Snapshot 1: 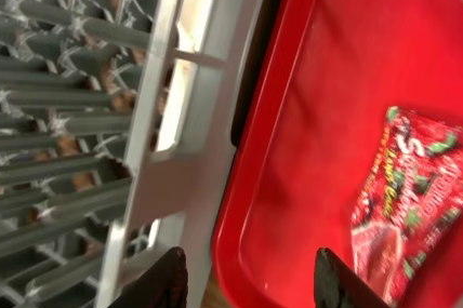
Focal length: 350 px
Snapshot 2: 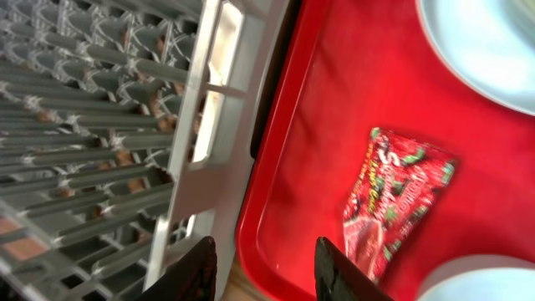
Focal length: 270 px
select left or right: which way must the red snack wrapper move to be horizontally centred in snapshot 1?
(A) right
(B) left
B
